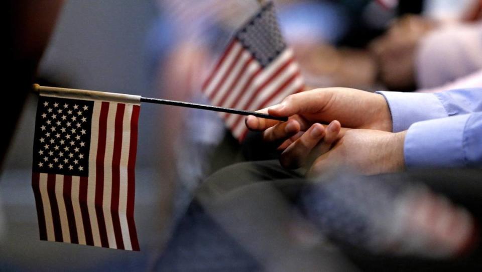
Operator: Check the length of the small american flag at pixel (86, 168).
Robot: ~6.0 in
Operator: Can I get the width of the small american flag at pixel (86, 168)?
Robot: ~3.9 in
